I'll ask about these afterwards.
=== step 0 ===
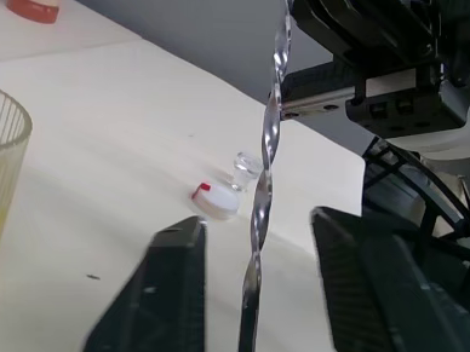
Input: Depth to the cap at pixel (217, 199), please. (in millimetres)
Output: 397
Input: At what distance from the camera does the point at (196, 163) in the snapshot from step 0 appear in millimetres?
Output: 460
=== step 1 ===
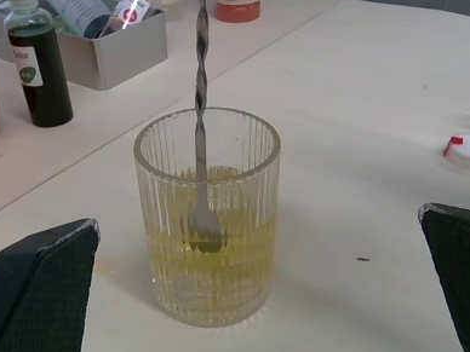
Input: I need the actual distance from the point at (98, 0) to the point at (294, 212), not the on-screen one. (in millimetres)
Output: 367
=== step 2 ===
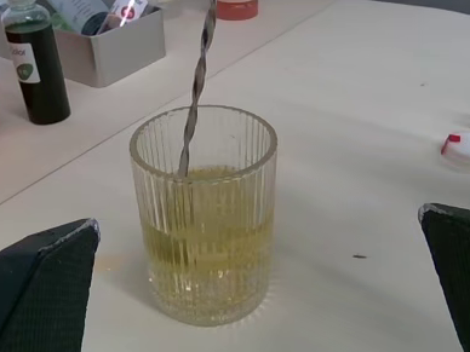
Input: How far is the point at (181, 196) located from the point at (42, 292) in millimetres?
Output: 138
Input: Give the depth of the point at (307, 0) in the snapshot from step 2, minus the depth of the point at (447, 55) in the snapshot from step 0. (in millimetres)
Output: 547
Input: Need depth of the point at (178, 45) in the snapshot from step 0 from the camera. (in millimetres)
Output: 783
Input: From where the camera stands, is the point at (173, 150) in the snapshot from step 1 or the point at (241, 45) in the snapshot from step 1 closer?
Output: point at (173, 150) in the snapshot from step 1
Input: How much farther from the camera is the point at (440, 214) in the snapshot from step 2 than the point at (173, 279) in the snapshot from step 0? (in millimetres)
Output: 24
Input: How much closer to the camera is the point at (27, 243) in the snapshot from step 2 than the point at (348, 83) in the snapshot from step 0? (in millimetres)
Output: 111
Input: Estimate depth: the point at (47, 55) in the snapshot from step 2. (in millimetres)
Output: 392
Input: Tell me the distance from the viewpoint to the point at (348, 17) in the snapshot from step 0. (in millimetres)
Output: 138
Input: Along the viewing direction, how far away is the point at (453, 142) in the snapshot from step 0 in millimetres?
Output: 203
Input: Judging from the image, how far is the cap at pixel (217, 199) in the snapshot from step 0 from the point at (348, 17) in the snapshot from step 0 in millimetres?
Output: 271
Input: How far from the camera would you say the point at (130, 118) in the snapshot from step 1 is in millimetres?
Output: 435
